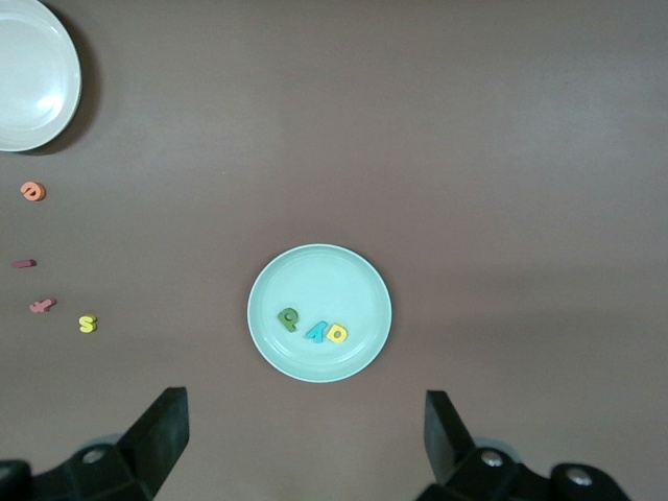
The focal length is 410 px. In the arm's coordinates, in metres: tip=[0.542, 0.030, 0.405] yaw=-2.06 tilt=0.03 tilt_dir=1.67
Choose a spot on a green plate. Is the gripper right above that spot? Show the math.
Green plate: at (361, 281)
Going straight down, the gripper lands at: (333, 257)
Offset right in the picture ≈ 0.039 m
Offset up in the picture ≈ -0.035 m
Picture right, in the arm's axes = (cos(yaw), sin(yaw)) = (cos(-2.06), sin(-2.06)) = (-0.470, -0.883)
Picture up, in the arm's axes = (-sin(yaw), cos(yaw)) = (0.883, -0.470)
Move = offset right * picture right + offset up * picture up = 0.039 * (-0.470, -0.883) + (-0.035) * (0.883, -0.470) = (-0.049, -0.018) m
New position = tip + move = (0.542, 0.030) + (-0.049, -0.018) = (0.493, 0.012) m
Distance to move = sqrt((-0.049)^2 + (-0.018)^2) = 0.052 m
Lined up (within 0.02 m)? 0.052 >= 0.02, so no
